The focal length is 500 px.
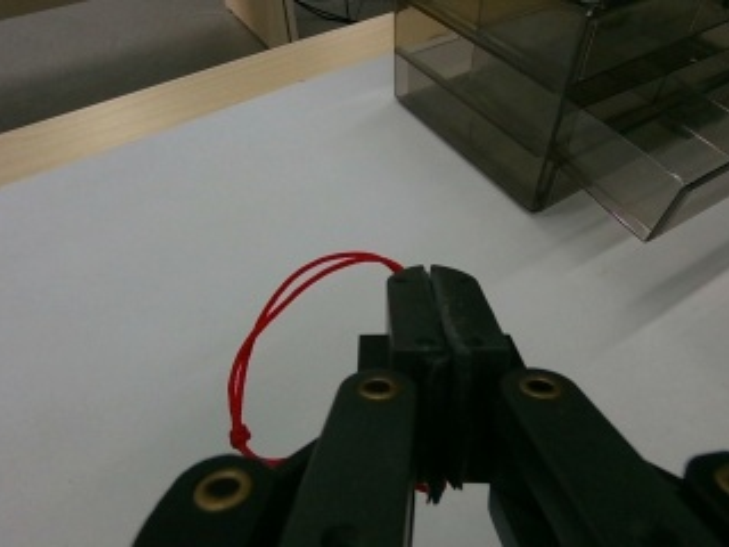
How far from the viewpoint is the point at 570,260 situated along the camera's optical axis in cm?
24.4

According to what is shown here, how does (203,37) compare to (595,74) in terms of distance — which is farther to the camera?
(203,37)

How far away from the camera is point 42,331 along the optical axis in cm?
23.2

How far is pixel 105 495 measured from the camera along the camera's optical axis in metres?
0.185

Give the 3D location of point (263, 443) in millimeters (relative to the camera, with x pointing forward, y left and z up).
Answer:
(194, 39, -66)

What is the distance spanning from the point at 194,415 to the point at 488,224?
6.66 inches

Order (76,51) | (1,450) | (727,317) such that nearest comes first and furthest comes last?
(1,450) < (727,317) < (76,51)

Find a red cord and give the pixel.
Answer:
[256, 336]

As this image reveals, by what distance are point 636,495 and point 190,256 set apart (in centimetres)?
23.9

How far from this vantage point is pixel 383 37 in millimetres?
434

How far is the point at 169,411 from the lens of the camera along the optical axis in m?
0.204

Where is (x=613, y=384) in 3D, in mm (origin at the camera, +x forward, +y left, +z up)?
(202, -105, -46)

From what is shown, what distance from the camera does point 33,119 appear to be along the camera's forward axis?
1.533 m

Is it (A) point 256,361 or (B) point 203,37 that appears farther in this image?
(B) point 203,37

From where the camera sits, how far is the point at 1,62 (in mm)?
1754

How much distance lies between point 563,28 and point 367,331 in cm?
14.8

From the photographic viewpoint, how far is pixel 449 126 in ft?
0.947

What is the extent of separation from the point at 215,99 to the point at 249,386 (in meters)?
0.249
